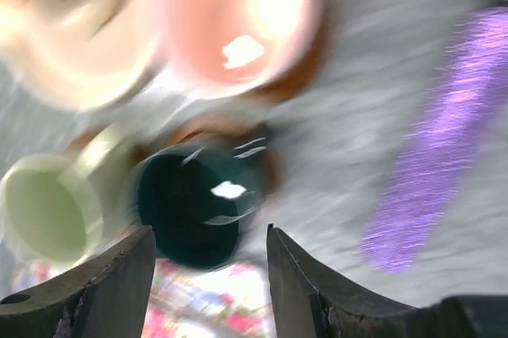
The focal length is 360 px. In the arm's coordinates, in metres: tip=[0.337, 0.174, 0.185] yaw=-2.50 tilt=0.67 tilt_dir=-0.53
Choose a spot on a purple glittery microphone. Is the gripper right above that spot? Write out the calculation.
Purple glittery microphone: at (470, 91)
Spot straight below the gripper: (279, 162)
Error right in the picture ≈ 0.125 m
Error up in the picture ≈ 0.057 m
Picture right, in the arm's axes = (cos(yaw), sin(yaw)) = (cos(-2.50), sin(-2.50)) = (-0.801, -0.598)
Picture up, in the arm's axes = (-sin(yaw), cos(yaw)) = (0.598, -0.801)
Move = error right × picture right + error up × picture up = 0.125 × (-0.801, -0.598) + 0.057 × (0.598, -0.801) = (-0.066, -0.120) m
New position = tip + move = (0.337, 0.174) + (-0.066, -0.120) = (0.271, 0.054) m
Distance to move = √((-0.066)² + (-0.120)²) = 0.137 m
Lined up (within 0.02 m)? 0.137 ≥ 0.02, so no
